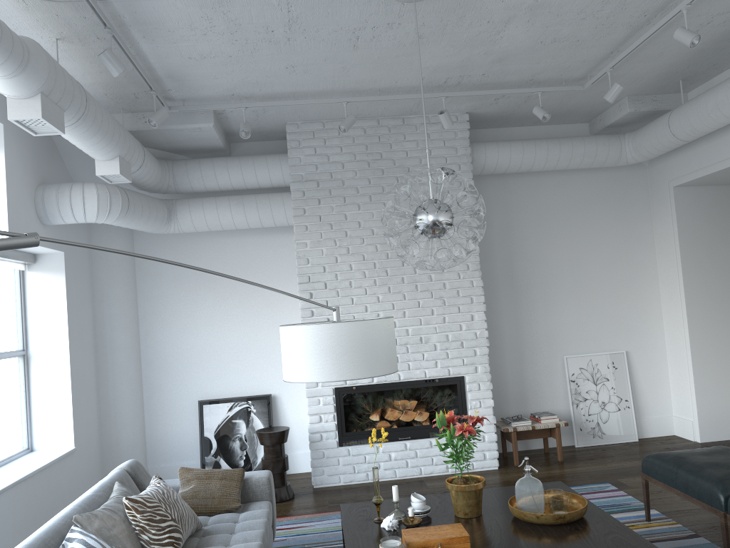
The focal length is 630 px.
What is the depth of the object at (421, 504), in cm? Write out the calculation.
Edges: (418, 493), (418, 516)
Real size: about 12.3 cm
Apparent size = 516 - 493 = 23 px
Distance from the camera = focal length * real size / apparent size = 630 * 12.3 / 23 = 336.9 cm
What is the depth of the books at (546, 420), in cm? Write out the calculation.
Edges: (531, 419), (559, 419)
Real size: about 26.4 cm
Apparent size = 559 - 531 = 28 px
Distance from the camera = focal length * real size / apparent size = 630 * 26.4 / 28 = 594.0 cm
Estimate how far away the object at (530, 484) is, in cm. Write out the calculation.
Edges: (527, 456), (530, 512)
Real size: about 28.2 cm
Apparent size = sqrt((530 - 527)^2 + (512 - 456)^2) = 56 px
Distance from the camera = focal length * real size / apparent size = 630 * 28.2 / 56 = 317.2 cm
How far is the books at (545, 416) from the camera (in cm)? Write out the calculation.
Edges: (530, 417), (557, 416)
Real size: about 25.6 cm
Apparent size = sqrt((557 - 530)^2 + (417 - 416)^2) = 27 px
Distance from the camera = focal length * real size / apparent size = 630 * 25.6 / 27 = 597.3 cm
